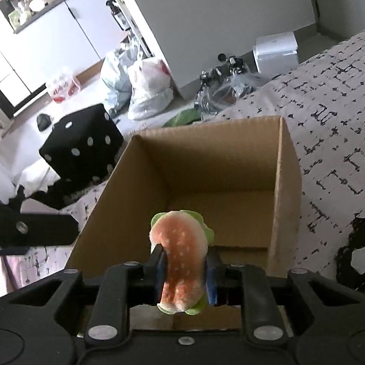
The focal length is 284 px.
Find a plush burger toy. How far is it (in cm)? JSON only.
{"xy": [182, 248], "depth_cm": 13.4}
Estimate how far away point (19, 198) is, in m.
1.370
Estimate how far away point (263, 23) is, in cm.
125.5
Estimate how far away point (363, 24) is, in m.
1.016
